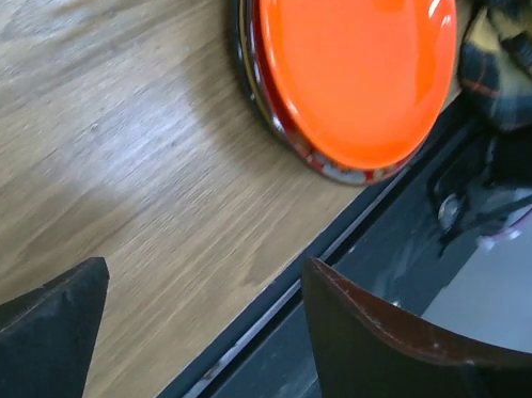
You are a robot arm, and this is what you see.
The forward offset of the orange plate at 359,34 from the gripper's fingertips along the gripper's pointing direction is 14.7 cm.
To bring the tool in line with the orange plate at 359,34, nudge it right.
